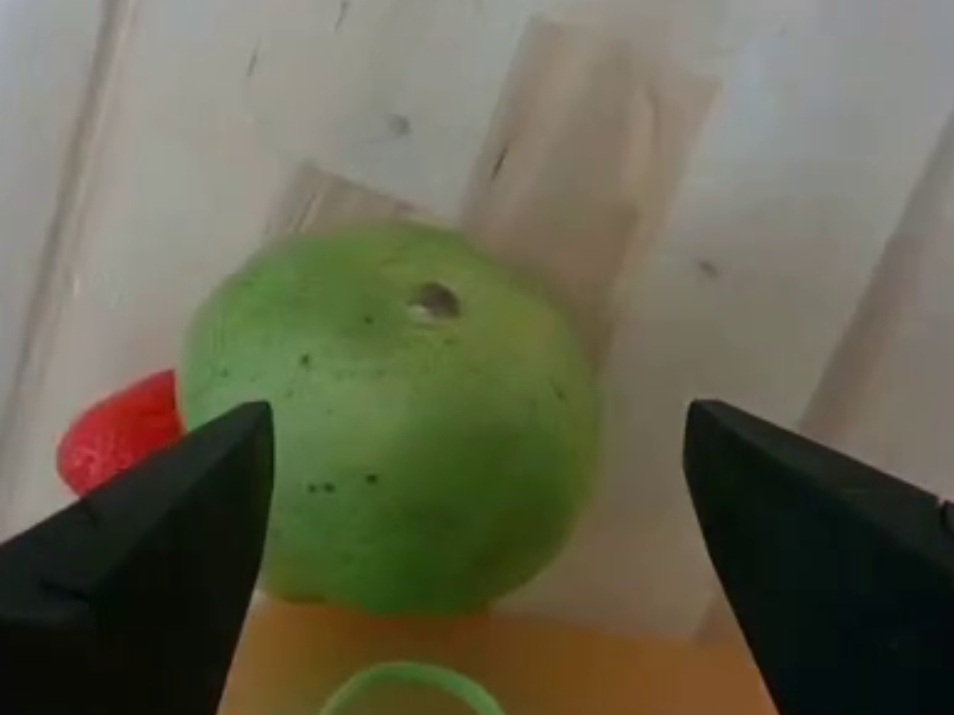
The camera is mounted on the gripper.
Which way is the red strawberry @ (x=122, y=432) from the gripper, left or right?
Looks like left.

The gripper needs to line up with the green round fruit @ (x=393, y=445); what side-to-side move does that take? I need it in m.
0.013 metres to the left to line up with the green round fruit @ (x=393, y=445).

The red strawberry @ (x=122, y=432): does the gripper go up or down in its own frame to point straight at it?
For pointing at the red strawberry @ (x=122, y=432), the required vertical shift in the gripper frame is down.

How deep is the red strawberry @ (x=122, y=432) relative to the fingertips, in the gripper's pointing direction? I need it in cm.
Close to 6.4 centimetres.

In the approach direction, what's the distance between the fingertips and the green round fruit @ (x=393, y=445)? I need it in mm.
Close to 10 millimetres.

